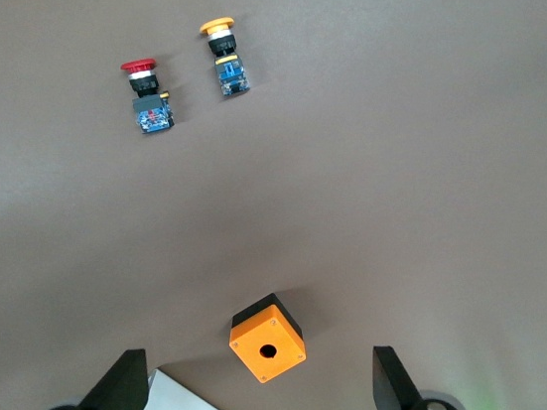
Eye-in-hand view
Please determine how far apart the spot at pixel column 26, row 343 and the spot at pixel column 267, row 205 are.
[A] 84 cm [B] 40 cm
B
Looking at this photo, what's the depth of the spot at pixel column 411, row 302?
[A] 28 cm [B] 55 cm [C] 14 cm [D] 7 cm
B
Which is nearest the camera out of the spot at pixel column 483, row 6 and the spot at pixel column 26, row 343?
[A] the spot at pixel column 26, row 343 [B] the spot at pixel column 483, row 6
B
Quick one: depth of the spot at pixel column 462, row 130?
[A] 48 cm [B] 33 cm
A
